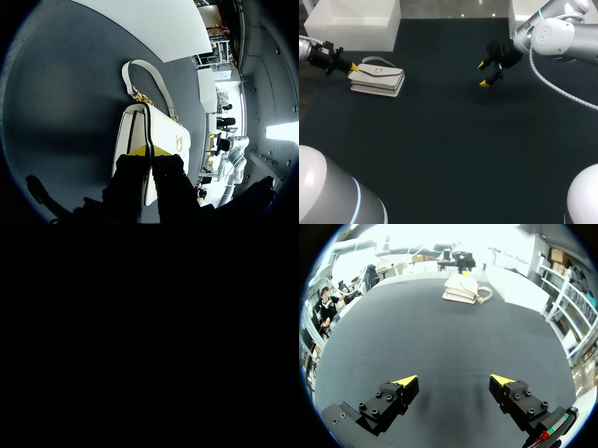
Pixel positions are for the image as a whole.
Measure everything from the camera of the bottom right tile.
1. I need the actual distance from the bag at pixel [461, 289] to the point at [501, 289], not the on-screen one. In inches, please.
Approx. 11.4 in.
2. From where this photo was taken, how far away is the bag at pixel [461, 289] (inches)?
Approx. 13.7 in.
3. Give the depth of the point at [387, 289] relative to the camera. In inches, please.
Approx. 19.5 in.
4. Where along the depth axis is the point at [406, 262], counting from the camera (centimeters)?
Approx. 168.7 cm.
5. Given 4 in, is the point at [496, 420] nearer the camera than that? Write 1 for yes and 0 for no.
0
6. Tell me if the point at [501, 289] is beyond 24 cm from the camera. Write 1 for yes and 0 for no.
1
